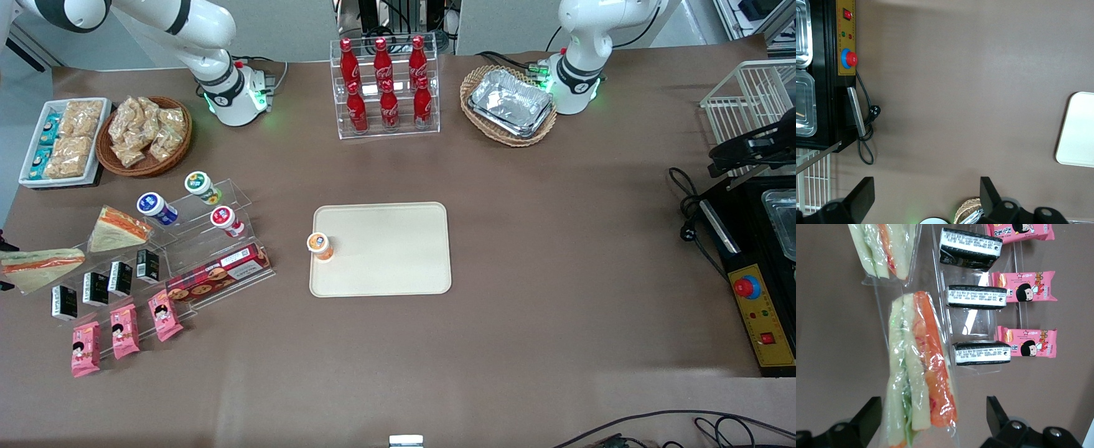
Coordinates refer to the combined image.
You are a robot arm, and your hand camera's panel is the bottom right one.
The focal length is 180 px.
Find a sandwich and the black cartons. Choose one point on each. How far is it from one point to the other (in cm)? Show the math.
Sandwich: pixel (919, 369), depth ≈ 14.3 cm
Black cartons: pixel (975, 297), depth ≈ 21.8 cm
Gap in the image plane ≈ 9.3 cm
Depth gap = 21.8 - 14.3 = 7.5 cm
Straight-line distance = √(gap in the image plane² + depth gap²) = √(9.3² + 7.5²) = 11.9 cm
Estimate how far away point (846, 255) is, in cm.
33.3
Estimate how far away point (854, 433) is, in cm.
9.5
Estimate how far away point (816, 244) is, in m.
0.326
